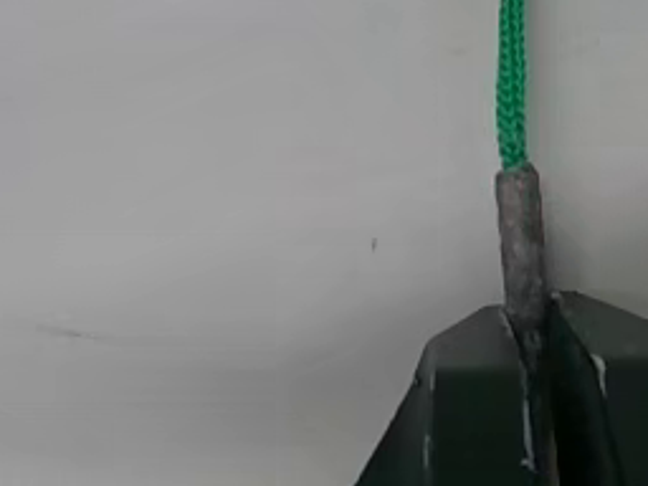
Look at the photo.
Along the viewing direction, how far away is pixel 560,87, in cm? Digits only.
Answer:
10.3
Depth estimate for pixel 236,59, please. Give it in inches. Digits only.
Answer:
4.3
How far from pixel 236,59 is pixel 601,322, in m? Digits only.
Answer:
0.049
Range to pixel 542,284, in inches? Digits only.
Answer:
3.9
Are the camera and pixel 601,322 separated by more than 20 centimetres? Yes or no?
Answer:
No
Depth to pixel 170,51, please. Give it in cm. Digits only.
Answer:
11.2
